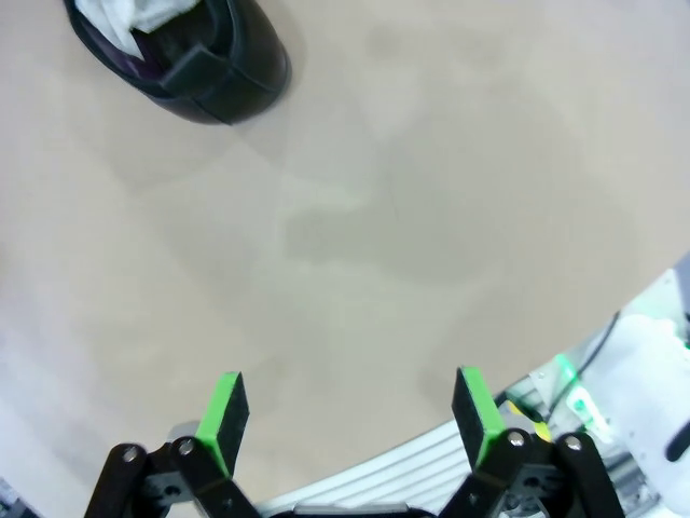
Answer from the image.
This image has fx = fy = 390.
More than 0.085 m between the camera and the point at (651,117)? yes
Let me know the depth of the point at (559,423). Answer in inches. around 17.9 in
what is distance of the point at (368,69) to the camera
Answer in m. around 0.219 m
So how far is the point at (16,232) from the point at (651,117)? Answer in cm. around 54.6 cm
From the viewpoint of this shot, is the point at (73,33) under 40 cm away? yes
